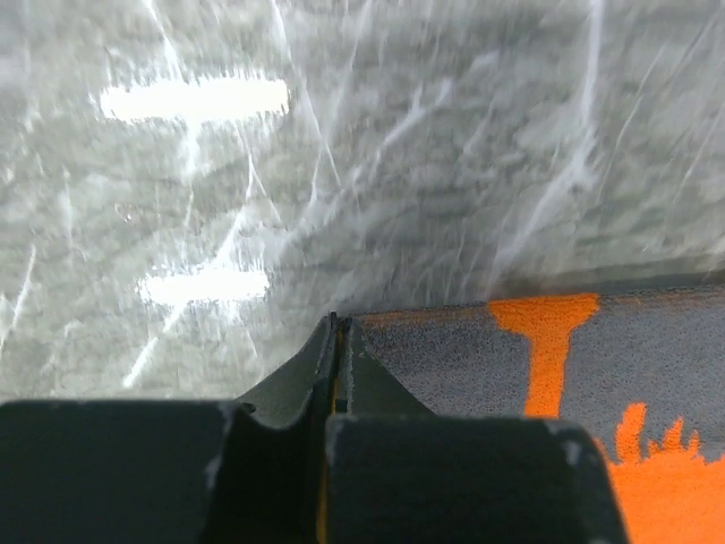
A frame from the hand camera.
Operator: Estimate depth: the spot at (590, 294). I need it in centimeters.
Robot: About 16.1 centimeters.
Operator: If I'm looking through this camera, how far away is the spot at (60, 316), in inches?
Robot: 6.0 inches, roughly.
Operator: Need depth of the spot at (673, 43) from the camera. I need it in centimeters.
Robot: Close to 13.2 centimeters.
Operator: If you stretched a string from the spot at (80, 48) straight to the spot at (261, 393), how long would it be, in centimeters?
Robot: I'd say 11.2 centimeters.
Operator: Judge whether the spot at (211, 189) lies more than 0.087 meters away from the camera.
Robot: Yes
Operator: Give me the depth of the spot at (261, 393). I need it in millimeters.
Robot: Somewhere near 83 millimeters.
